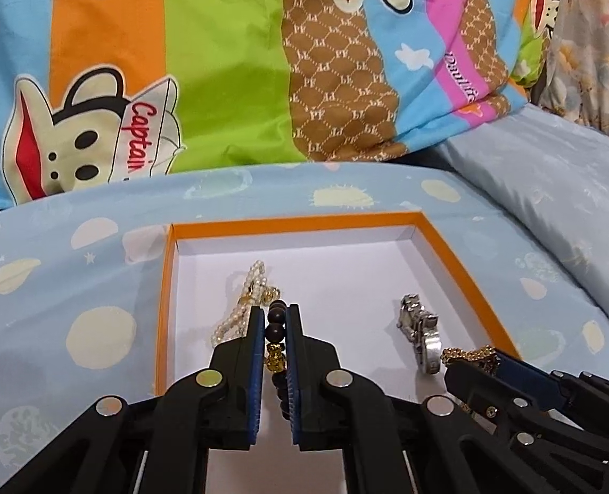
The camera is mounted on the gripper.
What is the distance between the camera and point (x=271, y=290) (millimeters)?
The depth is 218 mm.
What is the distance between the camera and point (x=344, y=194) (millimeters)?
The depth is 337 mm.
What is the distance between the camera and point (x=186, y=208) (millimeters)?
The depth is 284 mm.
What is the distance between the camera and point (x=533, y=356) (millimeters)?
The depth is 200 mm.
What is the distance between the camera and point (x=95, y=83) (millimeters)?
The depth is 260 mm.
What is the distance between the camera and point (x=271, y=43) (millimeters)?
The depth is 340 mm.
